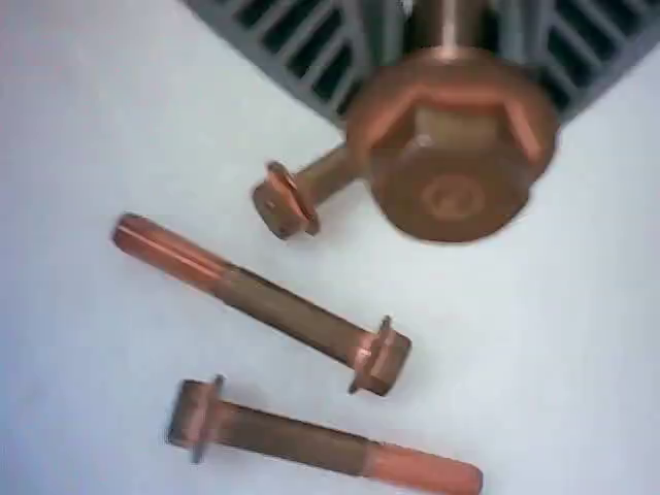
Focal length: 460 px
depth reading for the point at <644, 223>: 24 centimetres
depth of the point at <657, 133>: 24 centimetres
the point at <401, 308> distance from lens: 26 centimetres
